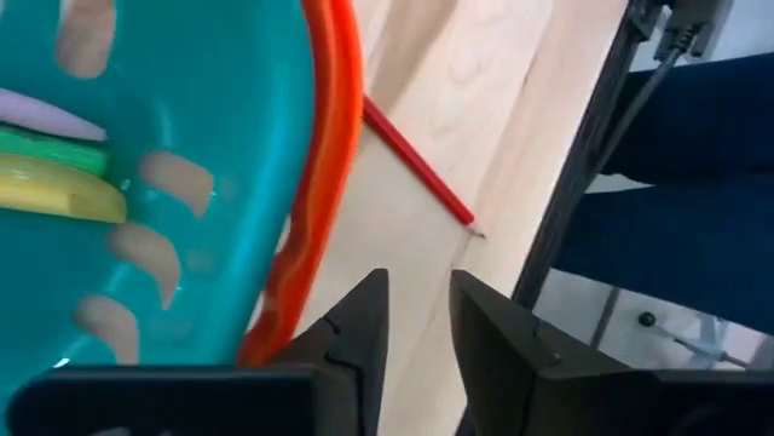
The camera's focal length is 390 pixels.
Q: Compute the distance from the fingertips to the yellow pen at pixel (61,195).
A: approx. 115 mm
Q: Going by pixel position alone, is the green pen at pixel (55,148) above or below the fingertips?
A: above
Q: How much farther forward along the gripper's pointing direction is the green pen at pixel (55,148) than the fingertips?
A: approx. 25 mm
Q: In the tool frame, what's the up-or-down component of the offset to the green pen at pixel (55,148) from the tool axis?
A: up: 35 mm
